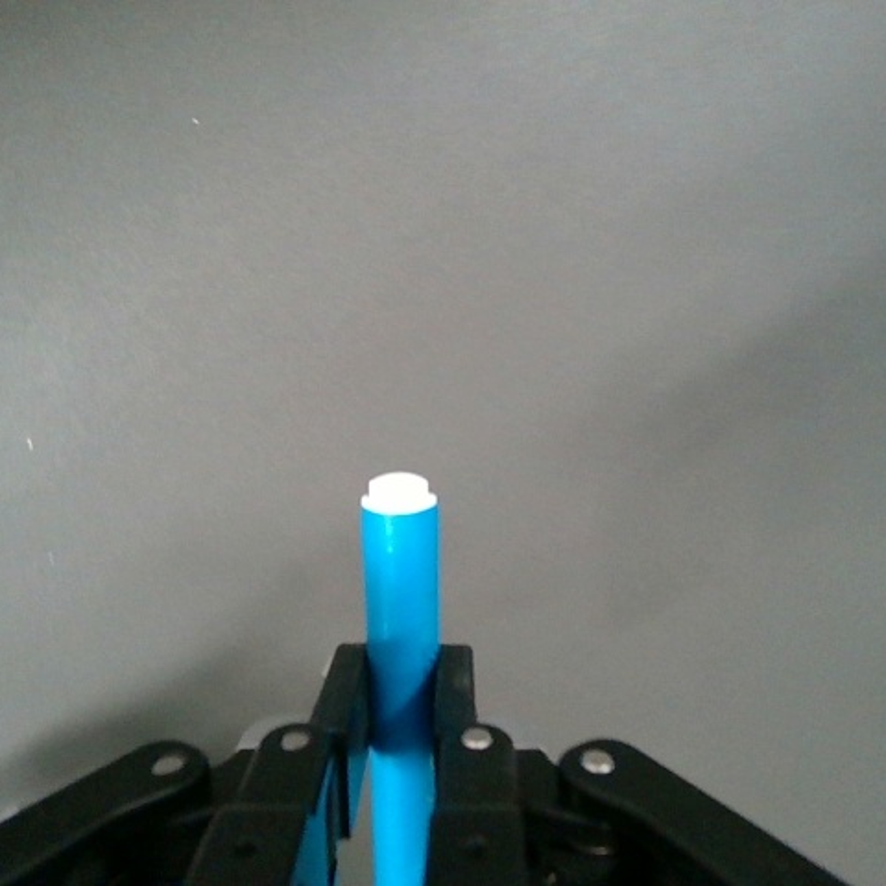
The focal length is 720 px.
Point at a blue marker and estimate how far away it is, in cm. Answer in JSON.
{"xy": [399, 508], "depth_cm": 13.4}
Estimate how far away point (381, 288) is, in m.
0.319
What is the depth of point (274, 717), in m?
0.371
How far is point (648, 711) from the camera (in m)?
0.378
